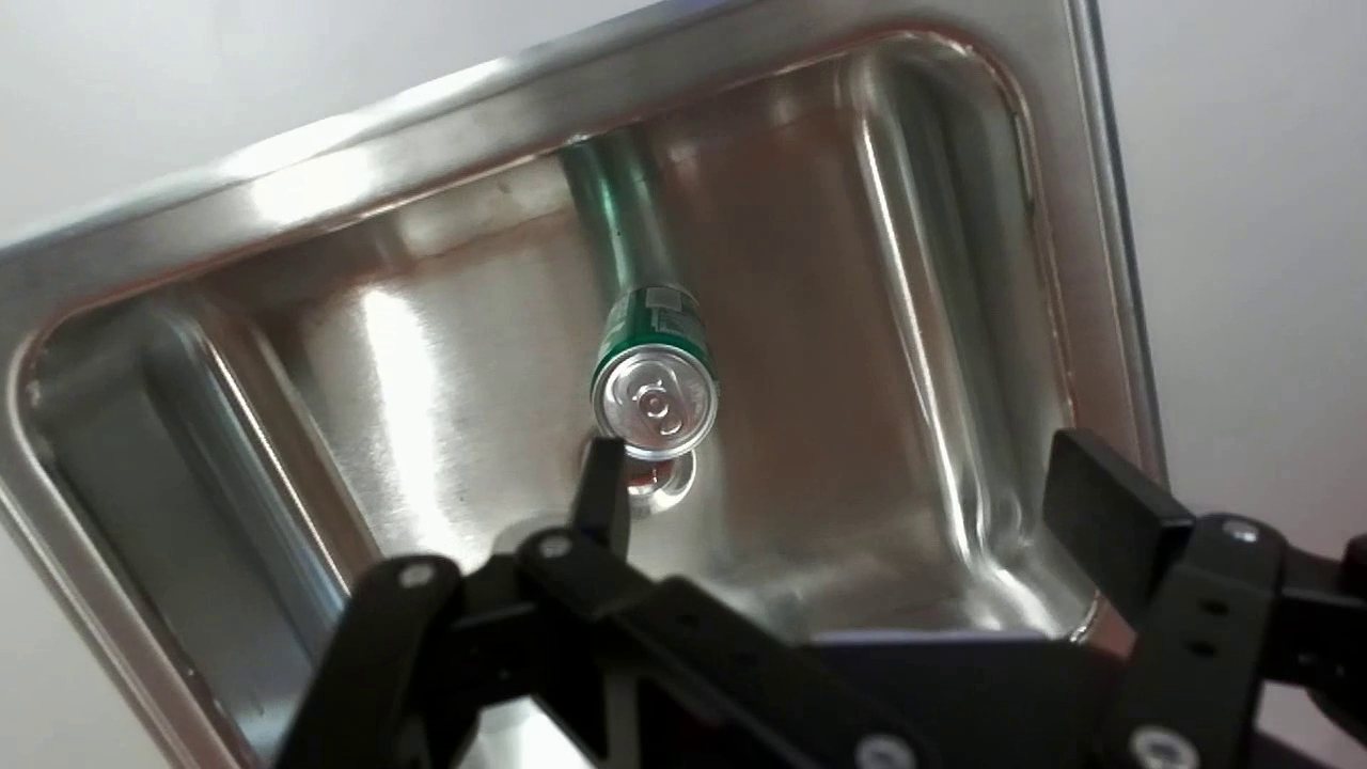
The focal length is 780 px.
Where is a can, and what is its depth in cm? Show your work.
Pixel: (653, 372)
Edges: (591, 389), (711, 359)
Span in pixels = √((711 - 591)² + (389 - 359)²) = 124 px
Physical span ≈ 5.2 cm
Depth = focal length × physical span / span in pixels = 780 × 5.2 / 124 = 32.7 cm
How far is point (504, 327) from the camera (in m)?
0.416
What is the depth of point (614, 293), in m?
0.413
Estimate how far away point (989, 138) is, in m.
0.319
